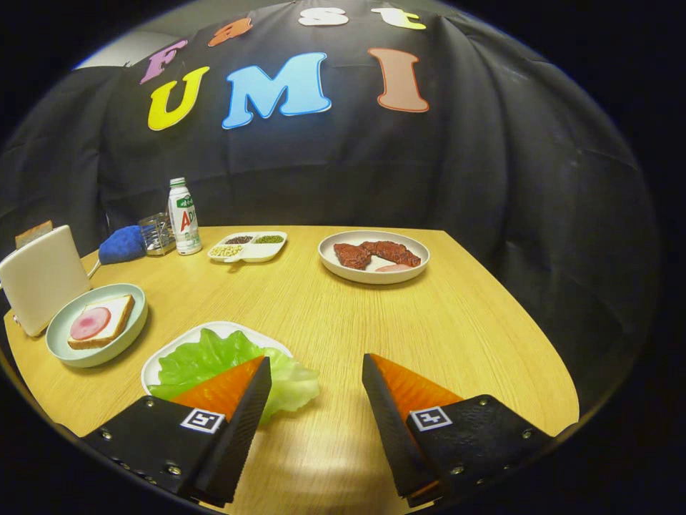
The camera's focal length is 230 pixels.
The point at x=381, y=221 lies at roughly 71.0 cm from the camera.
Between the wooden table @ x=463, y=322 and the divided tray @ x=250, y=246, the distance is 44.1 cm.
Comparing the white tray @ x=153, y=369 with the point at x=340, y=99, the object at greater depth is the point at x=340, y=99.
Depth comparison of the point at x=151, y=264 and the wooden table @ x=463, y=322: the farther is the point at x=151, y=264.
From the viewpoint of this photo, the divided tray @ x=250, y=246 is 48.6 cm away.
